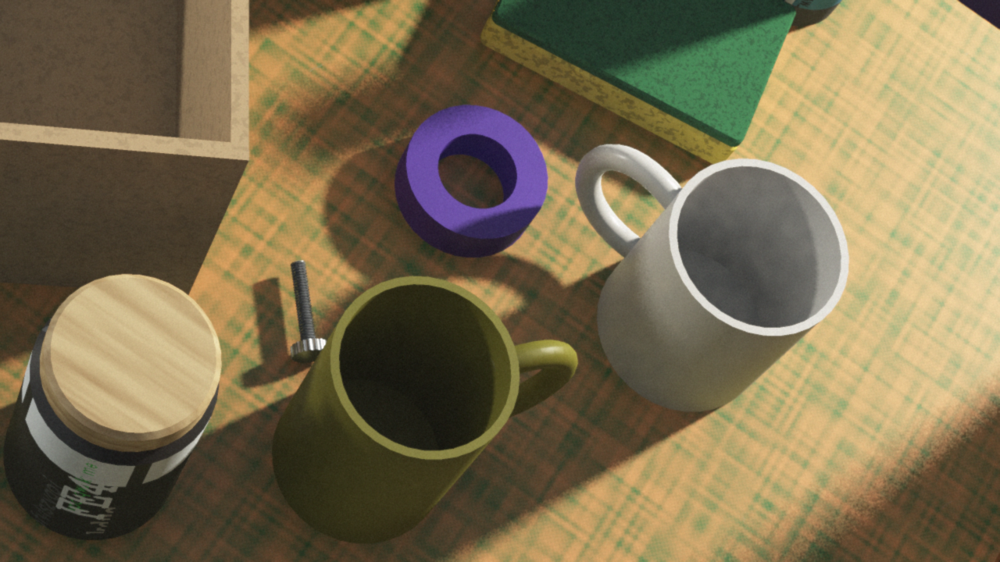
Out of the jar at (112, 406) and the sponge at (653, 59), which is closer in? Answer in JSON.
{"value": "jar"}
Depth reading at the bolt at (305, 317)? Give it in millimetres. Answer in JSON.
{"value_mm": 916}
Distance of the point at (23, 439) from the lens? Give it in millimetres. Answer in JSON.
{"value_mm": 820}
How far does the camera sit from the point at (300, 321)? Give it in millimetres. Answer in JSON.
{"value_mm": 916}
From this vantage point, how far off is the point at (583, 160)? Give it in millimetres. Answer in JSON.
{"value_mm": 929}
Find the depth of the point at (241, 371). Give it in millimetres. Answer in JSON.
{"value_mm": 911}
